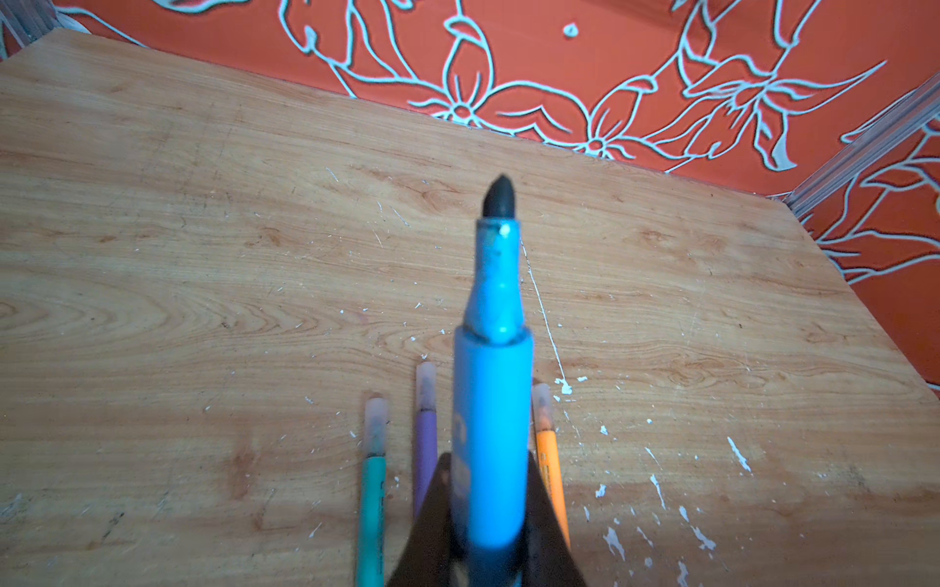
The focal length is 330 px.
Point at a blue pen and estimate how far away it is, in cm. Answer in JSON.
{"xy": [491, 337], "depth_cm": 5.7}
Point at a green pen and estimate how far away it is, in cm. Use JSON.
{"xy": [370, 547], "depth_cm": 19.4}
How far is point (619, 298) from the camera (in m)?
0.376
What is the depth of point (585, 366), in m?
0.315
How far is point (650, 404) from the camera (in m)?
0.310
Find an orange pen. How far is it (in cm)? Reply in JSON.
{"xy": [546, 443], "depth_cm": 25.4}
